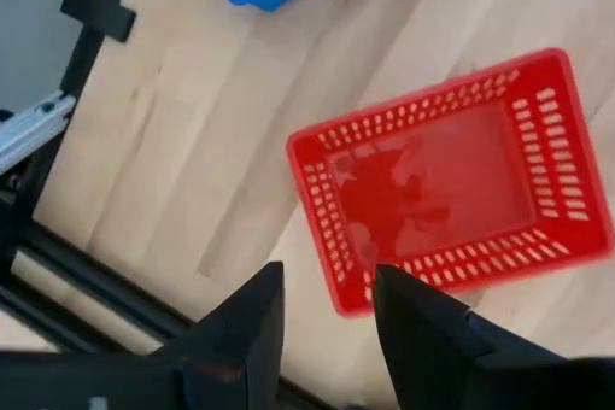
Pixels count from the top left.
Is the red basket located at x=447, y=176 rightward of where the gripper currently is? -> yep
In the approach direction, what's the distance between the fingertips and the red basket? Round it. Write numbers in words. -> sixteen centimetres
